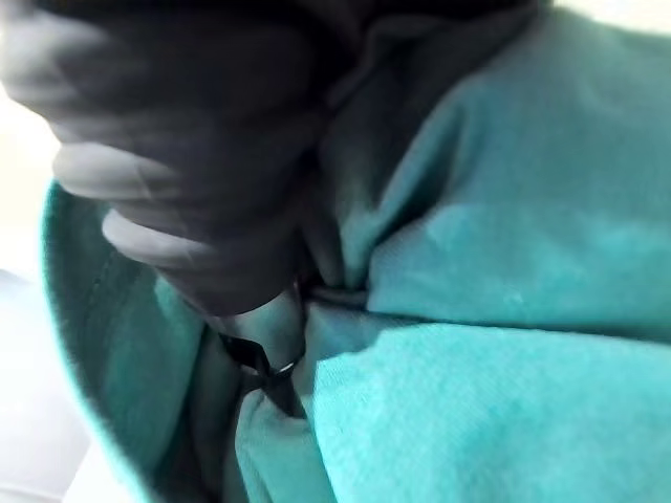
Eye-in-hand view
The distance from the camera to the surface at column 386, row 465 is 58 millimeters.
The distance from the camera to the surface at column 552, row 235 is 66 millimeters.
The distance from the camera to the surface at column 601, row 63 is 72 millimeters.
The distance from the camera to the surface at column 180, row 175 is 50 millimeters.
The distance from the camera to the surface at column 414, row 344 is 64 millimeters.
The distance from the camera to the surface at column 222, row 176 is 52 millimeters.
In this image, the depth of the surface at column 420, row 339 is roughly 64 millimeters.
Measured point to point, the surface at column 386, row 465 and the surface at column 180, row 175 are 62 millimeters apart.
